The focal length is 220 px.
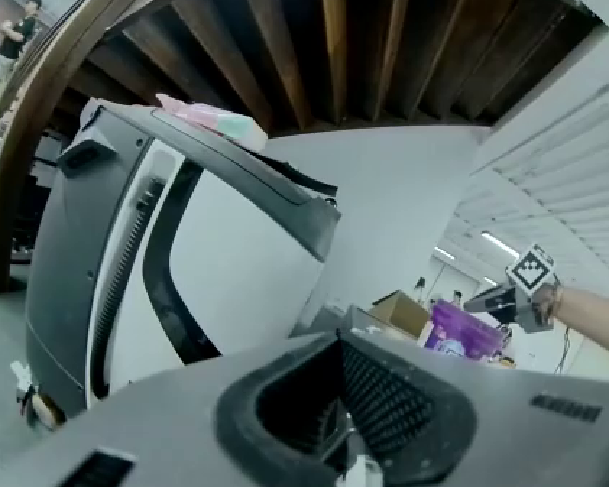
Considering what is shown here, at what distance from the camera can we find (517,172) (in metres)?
1.596

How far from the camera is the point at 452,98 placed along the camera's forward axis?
3.546ft

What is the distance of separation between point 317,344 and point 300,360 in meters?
0.016

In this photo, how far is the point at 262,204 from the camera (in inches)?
13.37

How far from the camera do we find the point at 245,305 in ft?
1.186

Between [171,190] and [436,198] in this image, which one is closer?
[171,190]

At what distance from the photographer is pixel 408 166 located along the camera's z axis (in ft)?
4.766

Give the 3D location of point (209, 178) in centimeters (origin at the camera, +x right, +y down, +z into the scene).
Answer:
(-14.9, -9.8, 31.8)

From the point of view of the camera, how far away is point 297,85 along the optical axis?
1131mm

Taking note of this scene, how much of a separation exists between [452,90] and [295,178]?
4.496ft

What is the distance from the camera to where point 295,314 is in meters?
0.435

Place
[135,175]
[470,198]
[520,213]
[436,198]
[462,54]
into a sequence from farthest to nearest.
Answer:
[470,198] > [520,213] > [436,198] > [462,54] > [135,175]

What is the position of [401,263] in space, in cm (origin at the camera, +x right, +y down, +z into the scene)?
(70.8, 15.8, 150.0)

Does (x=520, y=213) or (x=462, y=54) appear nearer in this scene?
(x=462, y=54)

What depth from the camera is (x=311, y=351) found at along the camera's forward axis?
0.304 ft

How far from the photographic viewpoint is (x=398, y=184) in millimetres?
1472

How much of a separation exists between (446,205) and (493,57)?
108.0 cm

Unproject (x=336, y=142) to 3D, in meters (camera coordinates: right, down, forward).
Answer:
(0.230, -0.770, 1.531)

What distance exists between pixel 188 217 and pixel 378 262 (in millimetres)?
1402

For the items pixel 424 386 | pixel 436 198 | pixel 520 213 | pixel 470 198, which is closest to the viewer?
pixel 424 386

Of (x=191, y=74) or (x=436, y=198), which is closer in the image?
(x=191, y=74)

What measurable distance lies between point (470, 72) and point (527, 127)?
2.121 ft

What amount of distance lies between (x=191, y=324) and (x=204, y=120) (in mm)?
422
